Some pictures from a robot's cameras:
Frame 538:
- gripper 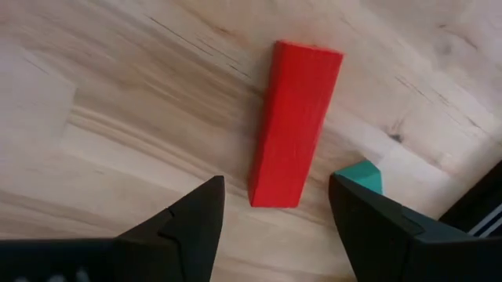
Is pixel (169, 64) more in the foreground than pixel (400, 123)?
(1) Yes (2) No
(1) Yes
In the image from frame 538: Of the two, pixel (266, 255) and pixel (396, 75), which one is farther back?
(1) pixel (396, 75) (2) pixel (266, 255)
(2) pixel (266, 255)
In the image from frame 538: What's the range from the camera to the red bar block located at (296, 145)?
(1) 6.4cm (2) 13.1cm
(2) 13.1cm
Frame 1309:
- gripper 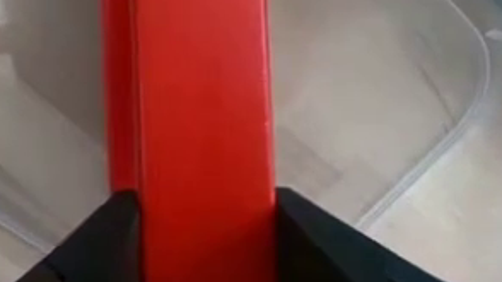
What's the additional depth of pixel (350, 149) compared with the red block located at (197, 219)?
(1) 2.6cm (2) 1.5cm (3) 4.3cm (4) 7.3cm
(4) 7.3cm
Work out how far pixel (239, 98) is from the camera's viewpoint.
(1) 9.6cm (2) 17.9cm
(1) 9.6cm
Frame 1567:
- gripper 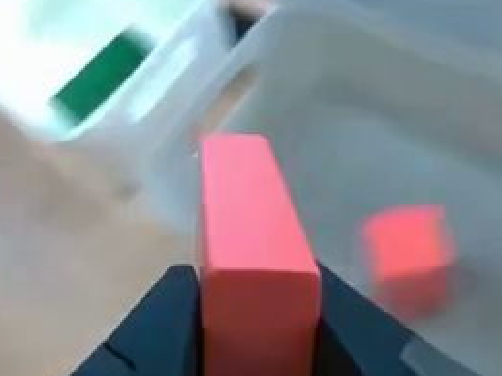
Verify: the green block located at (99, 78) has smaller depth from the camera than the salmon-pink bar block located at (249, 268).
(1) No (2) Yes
(1) No
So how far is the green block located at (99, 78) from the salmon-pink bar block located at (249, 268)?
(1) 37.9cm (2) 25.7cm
(1) 37.9cm
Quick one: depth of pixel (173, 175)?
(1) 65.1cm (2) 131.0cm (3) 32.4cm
(3) 32.4cm
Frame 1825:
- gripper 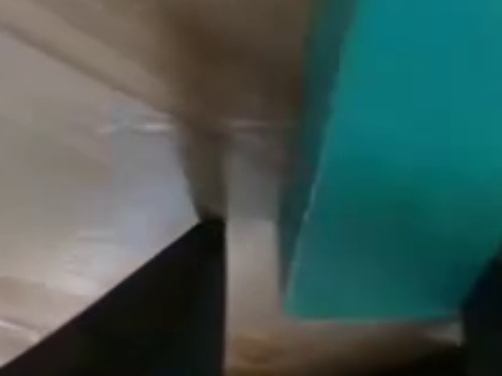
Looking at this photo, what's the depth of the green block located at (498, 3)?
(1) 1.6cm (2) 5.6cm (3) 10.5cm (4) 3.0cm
(2) 5.6cm
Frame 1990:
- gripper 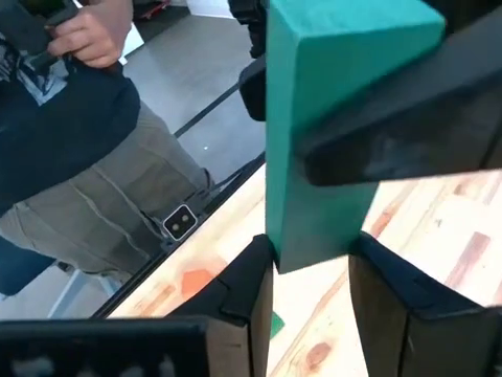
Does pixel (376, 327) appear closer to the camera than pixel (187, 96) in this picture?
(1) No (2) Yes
(2) Yes
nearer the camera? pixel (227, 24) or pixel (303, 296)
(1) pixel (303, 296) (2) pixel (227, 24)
(1) pixel (303, 296)
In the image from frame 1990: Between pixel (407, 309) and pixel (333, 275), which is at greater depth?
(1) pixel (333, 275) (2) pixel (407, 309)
(1) pixel (333, 275)
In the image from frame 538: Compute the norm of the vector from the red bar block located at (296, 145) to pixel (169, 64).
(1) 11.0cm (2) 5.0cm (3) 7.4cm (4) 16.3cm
(3) 7.4cm
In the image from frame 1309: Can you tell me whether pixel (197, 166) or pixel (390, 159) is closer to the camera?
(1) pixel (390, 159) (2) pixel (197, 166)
(2) pixel (197, 166)
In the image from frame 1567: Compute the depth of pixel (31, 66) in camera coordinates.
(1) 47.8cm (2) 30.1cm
(1) 47.8cm
